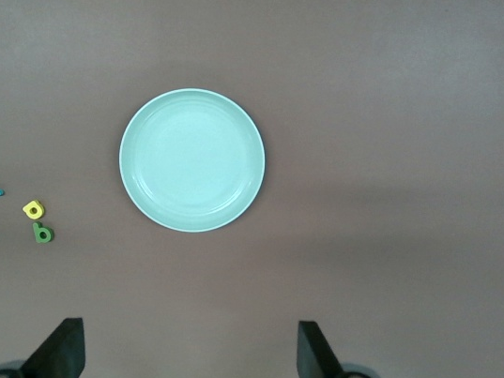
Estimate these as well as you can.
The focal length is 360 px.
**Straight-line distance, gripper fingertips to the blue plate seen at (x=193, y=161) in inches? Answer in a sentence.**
I estimate 14.5in.

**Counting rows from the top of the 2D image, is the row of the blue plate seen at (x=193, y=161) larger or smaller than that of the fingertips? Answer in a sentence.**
The row number is smaller for the blue plate seen at (x=193, y=161).

